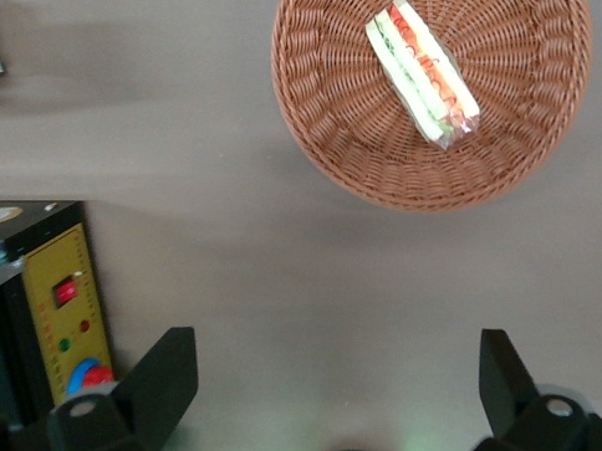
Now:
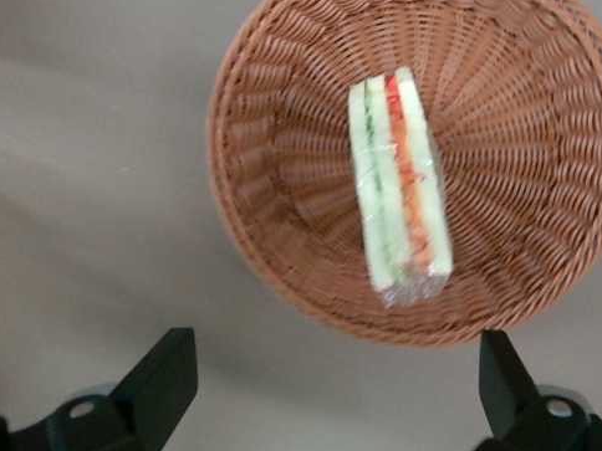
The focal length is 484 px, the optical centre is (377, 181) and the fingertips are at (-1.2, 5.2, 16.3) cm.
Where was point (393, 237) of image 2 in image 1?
[432, 104]
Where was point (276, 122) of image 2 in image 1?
[320, 75]
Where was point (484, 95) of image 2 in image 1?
out of view
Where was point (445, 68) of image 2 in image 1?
out of view
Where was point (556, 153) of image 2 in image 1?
[531, 21]
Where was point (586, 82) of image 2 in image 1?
out of view
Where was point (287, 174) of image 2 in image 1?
[341, 111]
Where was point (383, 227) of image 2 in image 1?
[423, 101]
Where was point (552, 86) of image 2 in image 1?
out of view
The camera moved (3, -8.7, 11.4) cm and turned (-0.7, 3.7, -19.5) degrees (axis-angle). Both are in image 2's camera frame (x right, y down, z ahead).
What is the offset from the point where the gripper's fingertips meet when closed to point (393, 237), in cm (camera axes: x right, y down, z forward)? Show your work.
Match in image 1: (432, 104)
Lens distortion: small
Without the rotation = (432, 104) rotated by (0.7, -3.7, 19.5) degrees = (425, 116)
Disparity in y = 116 - 237 = -121 px
Pixels from centre = 116 - 181 = -65 px
Depth = (focal length * move down - pixels from centre * move ahead) / disparity = (484 * (-8.7) - (-65) * 11.4) / (-121) = (-4210.8 - (-741)) / (-121) = -3469.8 / (-121) = 28.7 cm
Right of the camera = (x - centre x) * depth / focal length = (393 - 377) * 28.7 / 484 = 0.9 cm
Down from the camera = (y - centre y) * depth / focal length = (237 - 181) * 28.7 / 484 = 3.3 cm
Offset = (right, down, depth) - fingertips = (0.9, 3.3, 28.7) - (-1.2, 5.2, 16.3) = (2.1, -1.9, 12.4) cm
Between the fingers? no
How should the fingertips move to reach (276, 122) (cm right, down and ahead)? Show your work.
Match in image 1: (320, 75)
Lens distortion: small
Without the rotation = (320, 75) rotated by (0.7, -3.7, 19.5) degrees = (329, 50)
Disparity in y = 50 - 122 = -72 px
Pixels from centre = 50 - 181 = -131 px
Depth = (focal length * move down - pixels from centre * move ahead) / disparity = (484 * (-8.7) - (-131) * 11.4) / (-72) = (-4210.8 - (-1493.4)) / (-72) = -2717.4 / (-72) = 37.7 cm
Right of the camera = (x - centre x) * depth / focal length = (276 - 377) * 37.7 / 484 = -7.9 cm
Down from the camera = (y - centre y) * depth / focal length = (122 - 181) * 37.7 / 484 = -4.6 cm
Offset = (right, down, depth) - fingertips = (-7.9, -4.6, 37.7) - (-1.2, 5.2, 16.3) = (-6.7, -9.8, 21.4) cm
Between the fingers? no
